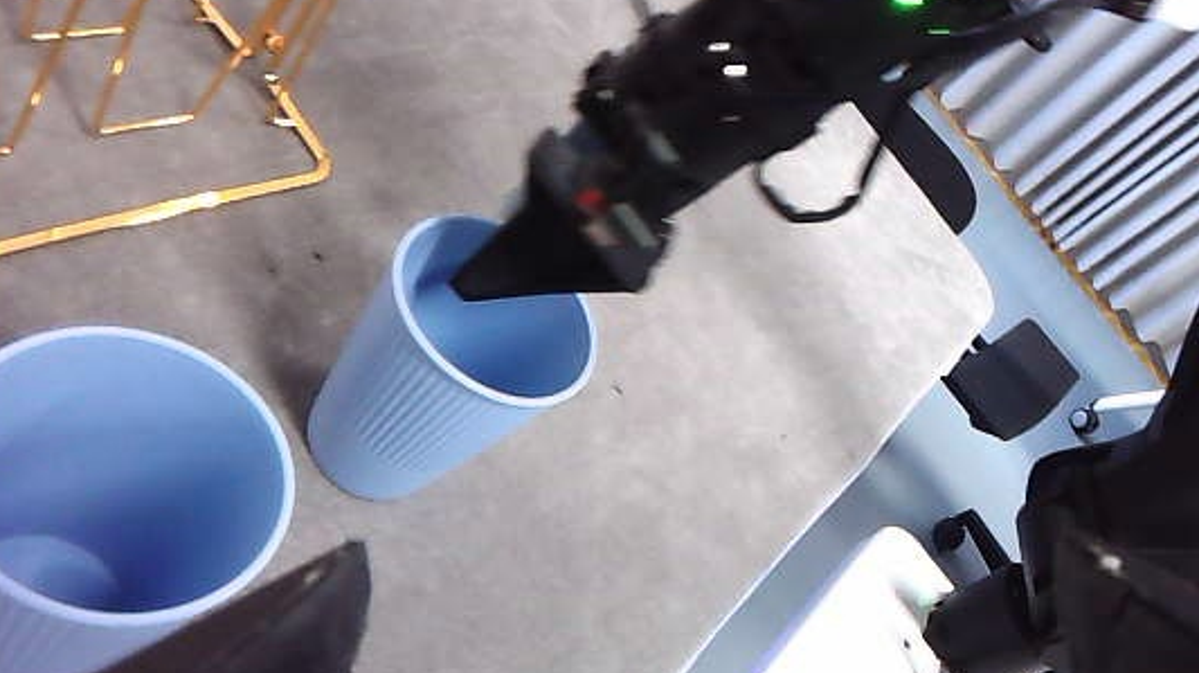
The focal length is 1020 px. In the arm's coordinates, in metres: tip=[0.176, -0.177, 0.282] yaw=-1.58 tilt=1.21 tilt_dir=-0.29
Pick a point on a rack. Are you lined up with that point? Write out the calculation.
Rack: at (163, 122)
Going straight down, the gripper lands: below the image
Gap right in the image ≈ -0.113 m
Gap up in the image ≈ 0.322 m
Image right, in the arm's axes = (cos(yaw), sin(yaw)) = (cos(-1.58), sin(-1.58)) = (-0.009, -1.000)
Image up, in the arm's axes = (-sin(yaw), cos(yaw)) = (1.000, -0.009)
Move = gap right · image right + gap up · image up = -0.113 · (-0.009, -1.000) + 0.322 · (1.000, -0.009) = (0.323, 0.110) m
Target = tip + move = (0.176, -0.177) + (0.323, 0.110) = (0.499, -0.067) m
Distance to move = √(0.323² + 0.110²) = 0.341 m
Lined up (within 0.02 m)? 0.341 ≥ 0.02, so no
